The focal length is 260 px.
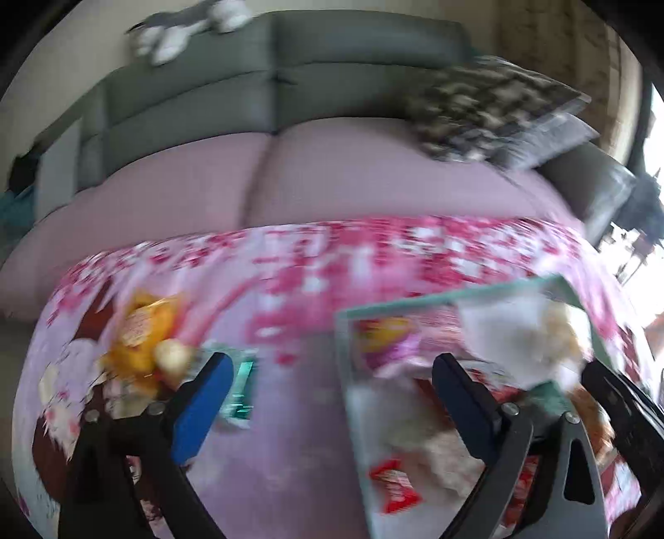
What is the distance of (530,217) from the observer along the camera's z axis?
0.356 meters

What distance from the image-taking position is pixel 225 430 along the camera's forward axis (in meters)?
0.172

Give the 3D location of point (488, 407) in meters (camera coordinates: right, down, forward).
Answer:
(0.052, 0.040, 0.065)

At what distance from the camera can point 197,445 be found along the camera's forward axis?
0.220 ft

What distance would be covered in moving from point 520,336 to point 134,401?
0.382 metres

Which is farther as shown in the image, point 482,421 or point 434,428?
point 434,428

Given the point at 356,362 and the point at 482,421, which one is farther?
the point at 356,362

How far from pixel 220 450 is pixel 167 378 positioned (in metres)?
0.086

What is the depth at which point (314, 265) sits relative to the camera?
0.920 ft

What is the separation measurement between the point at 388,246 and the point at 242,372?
0.209 m

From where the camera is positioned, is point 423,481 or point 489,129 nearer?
point 423,481

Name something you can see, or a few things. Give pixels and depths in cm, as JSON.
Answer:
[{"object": "yellow packet", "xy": [143, 344], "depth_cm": 18.4}]

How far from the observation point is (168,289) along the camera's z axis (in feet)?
0.864

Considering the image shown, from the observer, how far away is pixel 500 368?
0.164 m

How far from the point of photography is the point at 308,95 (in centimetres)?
65.8

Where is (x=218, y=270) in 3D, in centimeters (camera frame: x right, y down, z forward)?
(-13.2, -1.8, 28.0)

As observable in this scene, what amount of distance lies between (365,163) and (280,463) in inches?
18.14

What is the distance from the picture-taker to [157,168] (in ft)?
1.800
